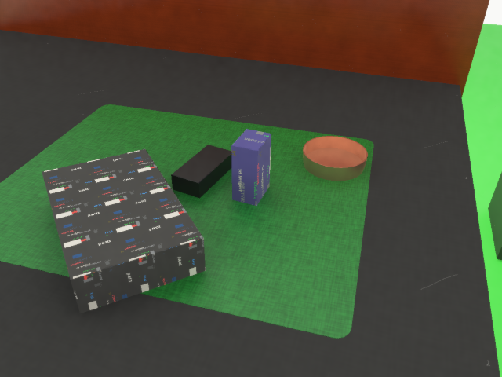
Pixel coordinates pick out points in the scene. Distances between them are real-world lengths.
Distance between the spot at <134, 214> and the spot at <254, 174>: 6.4 in
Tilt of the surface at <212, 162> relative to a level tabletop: 1 degree
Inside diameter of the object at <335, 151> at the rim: 3.7 in
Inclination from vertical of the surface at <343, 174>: 6 degrees
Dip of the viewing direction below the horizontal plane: 34 degrees
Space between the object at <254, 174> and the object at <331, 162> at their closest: 2.8 in
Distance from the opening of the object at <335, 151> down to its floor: 0.8 in
